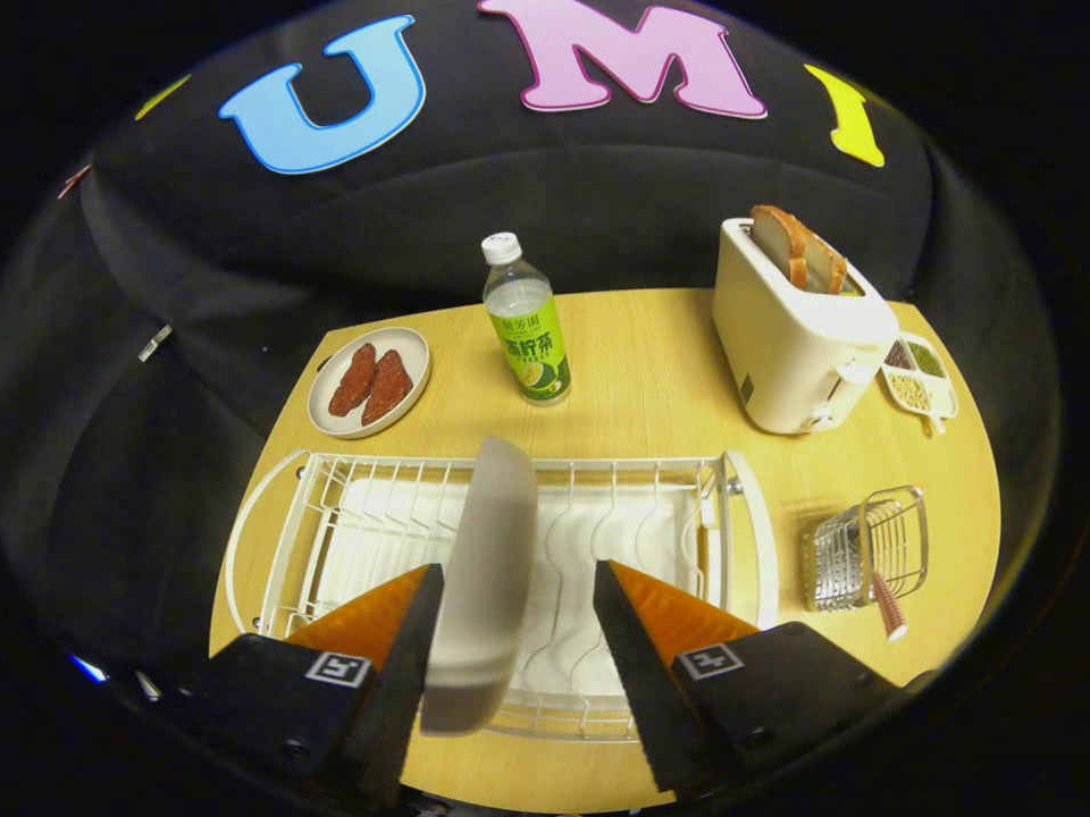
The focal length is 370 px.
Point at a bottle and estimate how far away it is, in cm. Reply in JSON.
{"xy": [517, 285], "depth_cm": 28.1}
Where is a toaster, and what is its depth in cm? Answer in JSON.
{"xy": [805, 338], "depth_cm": 20.6}
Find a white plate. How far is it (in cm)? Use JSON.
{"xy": [396, 338], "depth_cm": 51.7}
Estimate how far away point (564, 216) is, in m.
0.440
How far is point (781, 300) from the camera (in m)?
0.218
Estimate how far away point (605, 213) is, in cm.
43.1
